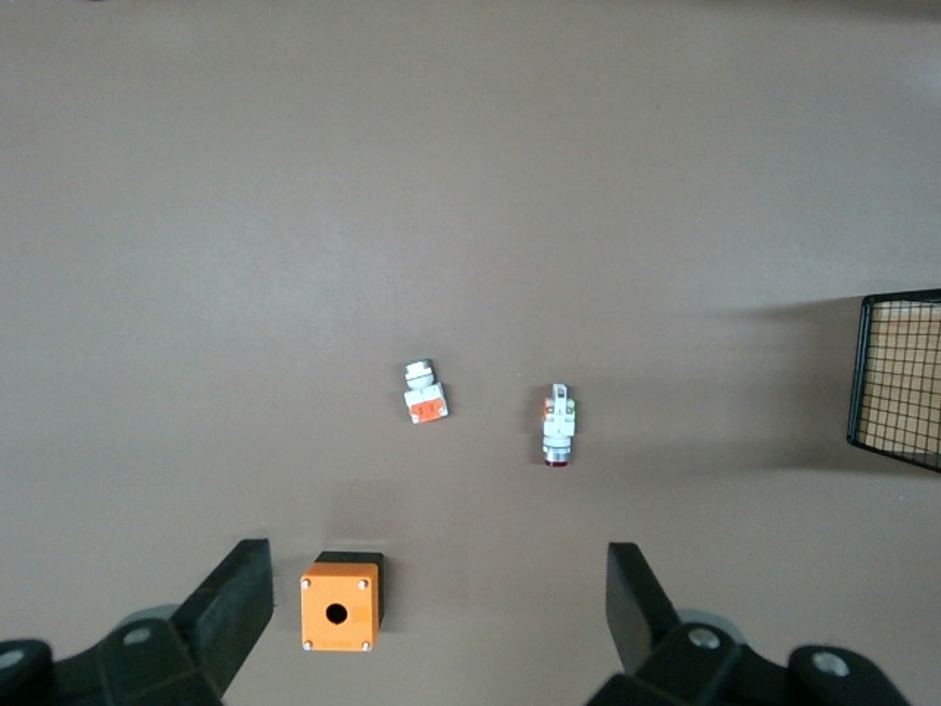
(1) Looking at the orange box located at (341, 587), how wide is it? Use centimeters. Number only.
Solution: 7.9
(2) How far does the camera sit from the orange box located at (341, 587)? Use centimeters. Number only.
Solution: 56.5
